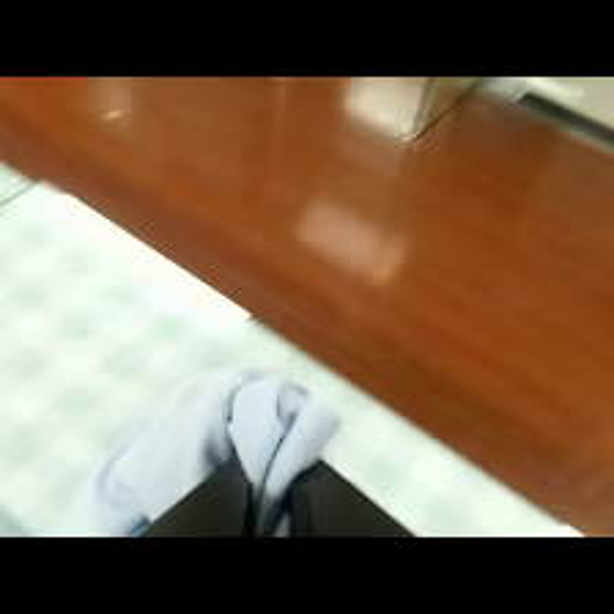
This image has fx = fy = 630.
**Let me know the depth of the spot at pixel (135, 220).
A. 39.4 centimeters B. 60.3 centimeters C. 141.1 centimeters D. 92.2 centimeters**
D

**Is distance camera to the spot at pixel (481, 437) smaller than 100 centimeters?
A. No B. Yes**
B

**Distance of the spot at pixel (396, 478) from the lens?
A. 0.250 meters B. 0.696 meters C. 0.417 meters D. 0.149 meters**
B

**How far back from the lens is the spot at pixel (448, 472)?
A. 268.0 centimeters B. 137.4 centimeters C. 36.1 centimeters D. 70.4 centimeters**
D

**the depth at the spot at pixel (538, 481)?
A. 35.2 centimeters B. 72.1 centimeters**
B

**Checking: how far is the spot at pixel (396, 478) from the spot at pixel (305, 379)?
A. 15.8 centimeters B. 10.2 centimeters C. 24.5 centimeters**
A

